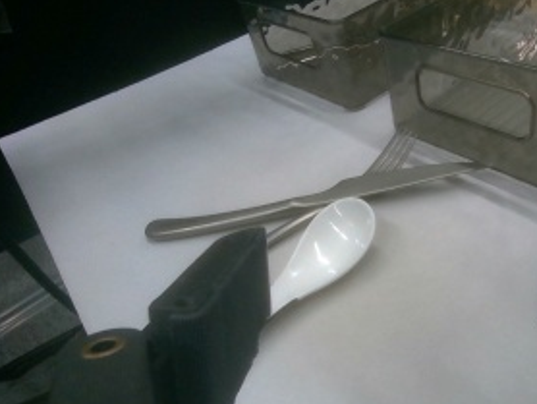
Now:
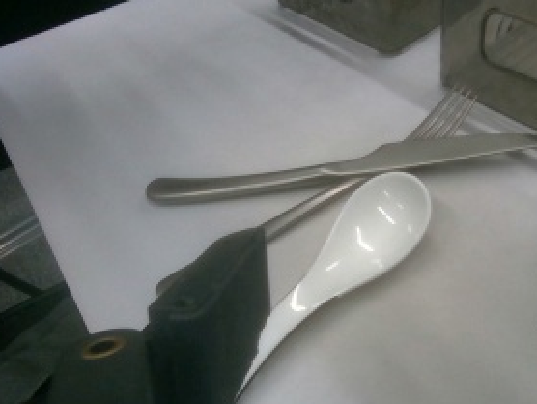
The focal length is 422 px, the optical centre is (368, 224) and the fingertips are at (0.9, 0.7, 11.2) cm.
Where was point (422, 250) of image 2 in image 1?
[371, 260]
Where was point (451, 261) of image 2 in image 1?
[396, 269]
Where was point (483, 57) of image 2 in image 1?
[422, 103]
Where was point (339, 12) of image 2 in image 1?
[311, 78]
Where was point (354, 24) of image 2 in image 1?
[324, 87]
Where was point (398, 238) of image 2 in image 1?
[349, 250]
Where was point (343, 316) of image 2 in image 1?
[305, 315]
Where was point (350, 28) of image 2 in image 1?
[321, 90]
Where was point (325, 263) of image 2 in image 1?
[291, 271]
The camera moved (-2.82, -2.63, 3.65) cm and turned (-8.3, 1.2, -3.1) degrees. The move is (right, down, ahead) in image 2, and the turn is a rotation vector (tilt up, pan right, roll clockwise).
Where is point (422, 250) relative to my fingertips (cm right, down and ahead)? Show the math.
Same point in image 1: (371, 260)
Lens distortion: small
Corrected for the turn = (371, 260) rotated by (8.3, -1.2, 3.1) degrees = (362, 199)
Shift in x = 362 - 422 = -60 px
Pixels from centre = 362 - 368 = -6 px
Depth = (focal length · move right - pixels from centre · move ahead) / shift = (422 · (-2.82) - (-6) · 3.65) / (-60) = (-1190.04 - (-21.9)) / (-60) = -1168.14 / (-60) = 19.5 cm
Right of the camera = (x - centre x) · depth / focal length = (422 - 368) · 19.5 / 422 = 2.5 cm
Down from the camera = (y - centre y) · depth / focal length = (250 - 224) · 19.5 / 422 = 1.2 cm
Offset = (right, down, depth) - fingertips = (2.5, 1.2, 19.5) - (0.9, 0.7, 11.2) = (1.6, 0.5, 8.3) cm
Is that point where the fingertips would close? no
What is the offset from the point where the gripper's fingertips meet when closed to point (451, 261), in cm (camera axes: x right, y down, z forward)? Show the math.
Same point in image 1: (396, 269)
Lens distortion: small
Corrected for the turn = (396, 269) rotated by (8.3, -1.2, 3.1) degrees = (386, 209)
Shift in x = 386 - 451 = -65 px
Pixels from centre = 386 - 368 = 18 px
Depth = (focal length · move right - pixels from centre · move ahead) / shift = (422 · (-2.82) - 18 · 3.65) / (-65) = (-1190.04 - 65.7) / (-65) = -1255.74 / (-65) = 19.3 cm
Right of the camera = (x - centre x) · depth / focal length = (451 - 368) · 19.3 / 422 = 3.8 cm
Down from the camera = (y - centre y) · depth / focal length = (261 - 224) · 19.3 / 422 = 1.7 cm
Offset = (right, down, depth) - fingertips = (3.8, 1.7, 19.3) - (0.9, 0.7, 11.2) = (2.9, 1.0, 8.1) cm
Is that point where the fingertips would close? no
